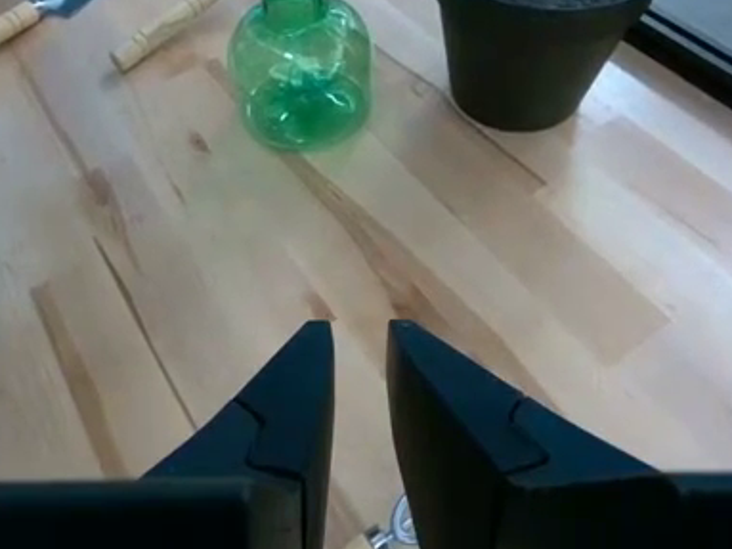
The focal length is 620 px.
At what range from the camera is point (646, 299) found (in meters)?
0.319

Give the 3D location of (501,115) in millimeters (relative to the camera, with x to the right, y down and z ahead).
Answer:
(79, -94, 370)

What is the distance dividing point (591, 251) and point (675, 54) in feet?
0.531

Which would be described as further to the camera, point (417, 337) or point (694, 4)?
point (694, 4)

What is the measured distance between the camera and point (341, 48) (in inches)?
13.48

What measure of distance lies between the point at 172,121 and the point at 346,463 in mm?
247

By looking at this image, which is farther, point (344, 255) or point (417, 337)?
point (344, 255)

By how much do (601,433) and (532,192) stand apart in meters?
0.137

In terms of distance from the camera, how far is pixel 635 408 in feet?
0.953

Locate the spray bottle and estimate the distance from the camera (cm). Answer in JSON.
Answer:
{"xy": [301, 46], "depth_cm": 33.6}

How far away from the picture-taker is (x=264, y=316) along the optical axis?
12.52 inches

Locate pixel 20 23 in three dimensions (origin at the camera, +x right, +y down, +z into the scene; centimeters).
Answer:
(-26.4, -19.1, 44.2)

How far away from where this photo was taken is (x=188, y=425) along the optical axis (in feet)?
0.944

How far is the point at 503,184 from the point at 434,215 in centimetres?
4.5

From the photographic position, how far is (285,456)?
0.063m

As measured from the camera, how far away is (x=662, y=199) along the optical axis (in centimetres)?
35.2

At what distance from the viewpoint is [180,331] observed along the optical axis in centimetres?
31.4
